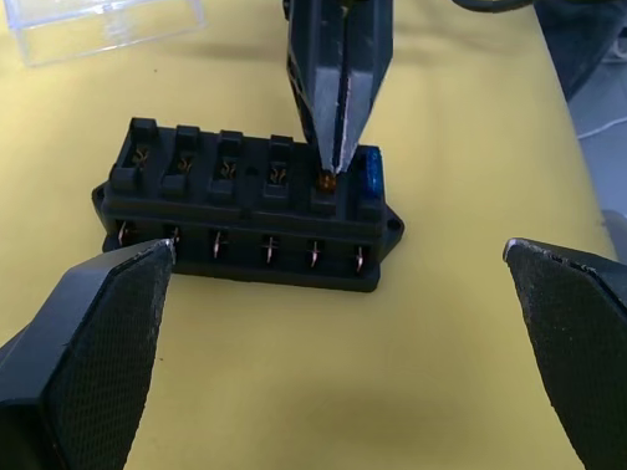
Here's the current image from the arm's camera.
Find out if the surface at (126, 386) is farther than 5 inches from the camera no
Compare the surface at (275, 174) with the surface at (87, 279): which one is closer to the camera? the surface at (87, 279)
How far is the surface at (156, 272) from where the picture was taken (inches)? approx. 3.6 inches
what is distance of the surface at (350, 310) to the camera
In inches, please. approx. 6.9 inches
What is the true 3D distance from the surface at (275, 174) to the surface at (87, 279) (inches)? approx. 3.9 inches
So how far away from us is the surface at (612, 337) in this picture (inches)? approx. 2.8 inches
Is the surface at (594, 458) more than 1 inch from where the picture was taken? yes
